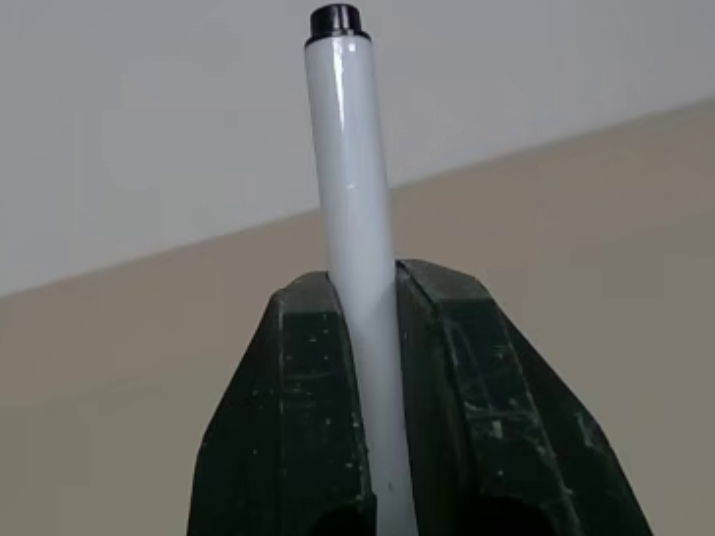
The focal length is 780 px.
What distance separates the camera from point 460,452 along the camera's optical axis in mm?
66

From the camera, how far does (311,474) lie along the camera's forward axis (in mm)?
63

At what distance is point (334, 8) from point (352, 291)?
3.5 cm

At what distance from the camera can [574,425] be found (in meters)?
0.068

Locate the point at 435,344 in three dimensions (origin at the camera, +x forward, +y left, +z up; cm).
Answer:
(7.6, -0.7, -0.7)

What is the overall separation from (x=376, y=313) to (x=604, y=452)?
0.032 metres

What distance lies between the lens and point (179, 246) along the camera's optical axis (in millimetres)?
582

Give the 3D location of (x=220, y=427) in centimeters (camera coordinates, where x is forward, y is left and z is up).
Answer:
(7.1, 1.2, -1.4)

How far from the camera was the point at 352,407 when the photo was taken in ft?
0.228

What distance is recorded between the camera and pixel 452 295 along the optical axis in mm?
82

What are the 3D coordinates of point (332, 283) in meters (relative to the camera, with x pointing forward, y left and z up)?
(0.093, 0.003, -0.002)

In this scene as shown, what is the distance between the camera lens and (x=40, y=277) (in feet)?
1.866

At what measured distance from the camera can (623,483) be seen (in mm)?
65

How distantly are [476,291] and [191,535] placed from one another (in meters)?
0.039

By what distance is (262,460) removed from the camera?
65 millimetres
